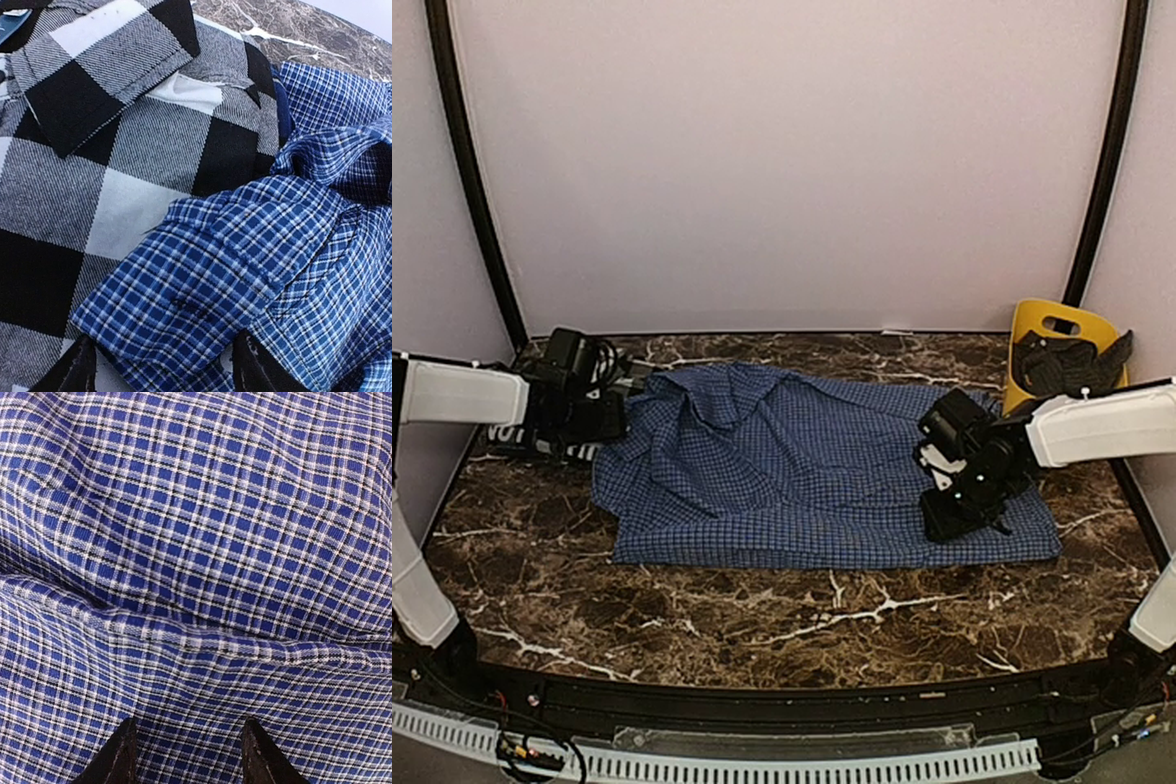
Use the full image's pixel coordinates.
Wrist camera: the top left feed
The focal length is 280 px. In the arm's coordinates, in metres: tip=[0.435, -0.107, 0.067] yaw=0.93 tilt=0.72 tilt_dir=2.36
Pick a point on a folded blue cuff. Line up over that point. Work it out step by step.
Folded blue cuff: at (207, 268)
Where the gripper would land: (165, 345)
Offset right in the picture ≈ 0.013 m
Offset up in the picture ≈ 0.027 m
Picture right, in the arm's axes = (cos(yaw), sin(yaw)) = (cos(0.93), sin(0.93)) = (0.598, 0.802)
Picture up, in the arm's axes = (-sin(yaw), cos(yaw)) = (-0.802, 0.598)
Move = offset right * picture right + offset up * picture up = 0.013 * (0.598, 0.802) + 0.027 * (-0.802, 0.598) = (-0.014, 0.027) m
Target = tip + move = (0.435, -0.107) + (-0.014, 0.027) = (0.421, -0.080) m
Length of the move = sqrt((-0.014)^2 + 0.027^2) = 0.030 m
Lined up before the move (within 0.02 m)? 0.030 >= 0.02, so no
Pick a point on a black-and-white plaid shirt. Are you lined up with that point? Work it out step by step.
Black-and-white plaid shirt: at (42, 162)
Where the gripper would land: (165, 345)
Offset right in the picture ≈ -0.046 m
Offset up in the picture ≈ 0.065 m
Picture right, in the arm's axes = (cos(yaw), sin(yaw)) = (cos(0.93), sin(0.93)) = (0.598, 0.802)
Picture up, in the arm's axes = (-sin(yaw), cos(yaw)) = (-0.802, 0.598)
Move = offset right * picture right + offset up * picture up = -0.046 * (0.598, 0.802) + 0.065 * (-0.802, 0.598) = (-0.080, 0.002) m
Target = tip + move = (0.435, -0.107) + (-0.080, 0.002) = (0.355, -0.105) m
Length of the move = sqrt((-0.080)^2 + 0.002^2) = 0.080 m
Lined up (within 0.02 m)? 0.080 >= 0.02, so no
